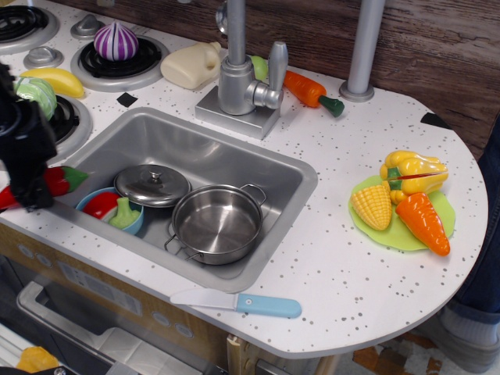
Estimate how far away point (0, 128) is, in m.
0.388
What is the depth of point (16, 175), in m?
0.417
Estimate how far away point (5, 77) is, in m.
0.376
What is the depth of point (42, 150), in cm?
42.3
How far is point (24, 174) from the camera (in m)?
0.418
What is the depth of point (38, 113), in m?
0.401
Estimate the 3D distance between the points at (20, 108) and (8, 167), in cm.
5.6
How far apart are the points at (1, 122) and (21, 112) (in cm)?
2.0
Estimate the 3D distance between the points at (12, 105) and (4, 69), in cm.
3.6
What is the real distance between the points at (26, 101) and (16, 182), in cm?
7.1
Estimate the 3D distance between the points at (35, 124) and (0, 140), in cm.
3.2
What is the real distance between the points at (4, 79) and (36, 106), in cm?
4.1
